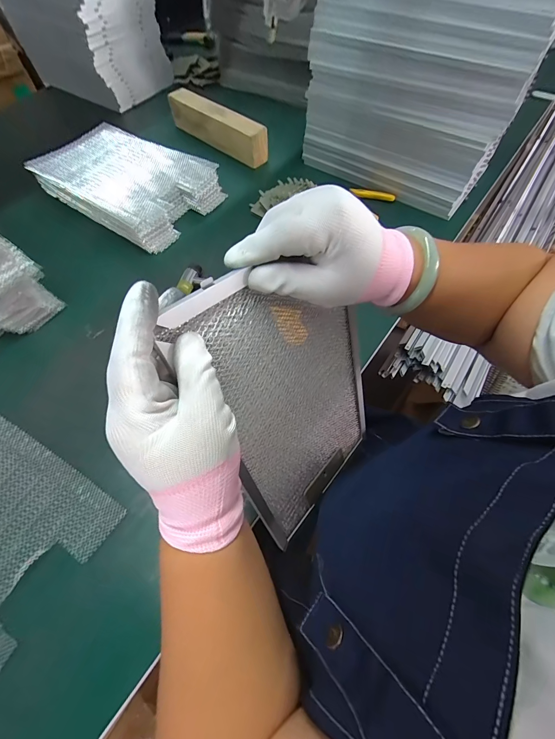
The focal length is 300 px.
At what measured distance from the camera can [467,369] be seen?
1.860 feet

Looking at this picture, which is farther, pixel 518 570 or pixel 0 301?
pixel 0 301

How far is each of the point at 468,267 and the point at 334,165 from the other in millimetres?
487

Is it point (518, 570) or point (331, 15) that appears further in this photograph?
point (331, 15)

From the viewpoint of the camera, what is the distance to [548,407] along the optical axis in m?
0.20

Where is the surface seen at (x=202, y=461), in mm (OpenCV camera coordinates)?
(-43, 52, 173)

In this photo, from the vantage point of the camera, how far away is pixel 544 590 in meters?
0.15

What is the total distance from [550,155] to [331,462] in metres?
1.12

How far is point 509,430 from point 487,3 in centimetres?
54.2

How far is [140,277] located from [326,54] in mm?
488

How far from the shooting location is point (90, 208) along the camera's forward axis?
0.57 metres

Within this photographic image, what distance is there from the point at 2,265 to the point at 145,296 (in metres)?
0.38

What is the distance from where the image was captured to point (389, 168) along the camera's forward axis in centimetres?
56.9

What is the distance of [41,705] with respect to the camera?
0.927 ft

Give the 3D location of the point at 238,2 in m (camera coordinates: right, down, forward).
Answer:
(-0.095, -0.902, 0.747)

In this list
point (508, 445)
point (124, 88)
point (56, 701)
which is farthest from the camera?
point (124, 88)

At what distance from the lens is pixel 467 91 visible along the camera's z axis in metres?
0.44

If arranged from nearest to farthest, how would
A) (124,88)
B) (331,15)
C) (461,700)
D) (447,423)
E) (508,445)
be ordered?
(461,700) → (508,445) → (447,423) → (331,15) → (124,88)

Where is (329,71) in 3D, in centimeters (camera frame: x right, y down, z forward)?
(8.8, -50.7, 51.8)

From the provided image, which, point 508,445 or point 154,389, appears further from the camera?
point 508,445

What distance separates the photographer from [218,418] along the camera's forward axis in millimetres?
183

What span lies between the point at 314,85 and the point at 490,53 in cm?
27.1

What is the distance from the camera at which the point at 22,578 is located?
1.050 ft
